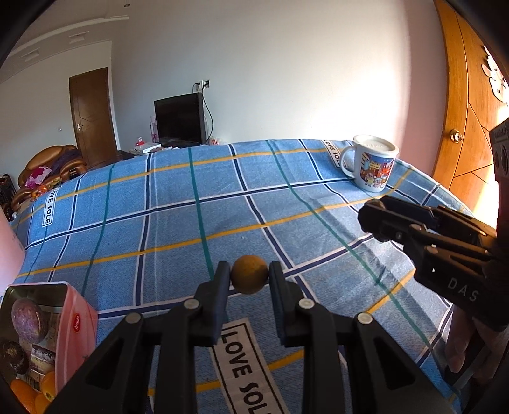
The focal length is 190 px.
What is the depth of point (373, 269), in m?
0.18
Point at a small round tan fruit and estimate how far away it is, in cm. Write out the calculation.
Location: (249, 274)
Edge pixels: (249, 254), (249, 295)
Span in the image = 295 - 254 = 41 px
Physical span ≈ 2.7 cm
Depth = focal length * physical span / span in the image = 190 * 2.7 / 41 = 12.5 cm
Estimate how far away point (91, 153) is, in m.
2.87
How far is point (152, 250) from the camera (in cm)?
20.9
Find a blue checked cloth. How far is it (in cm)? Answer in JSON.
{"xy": [178, 223], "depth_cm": 25.1}
